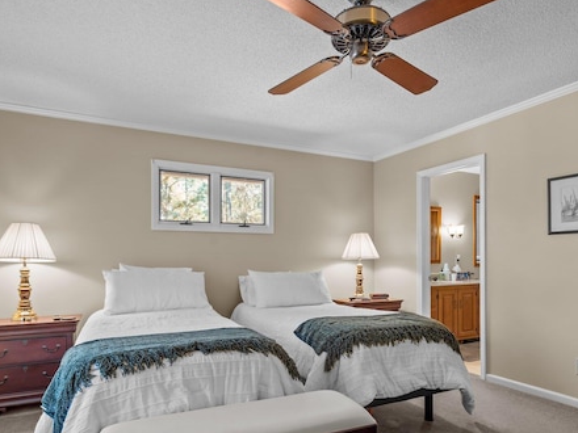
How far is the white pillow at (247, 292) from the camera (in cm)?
428.9
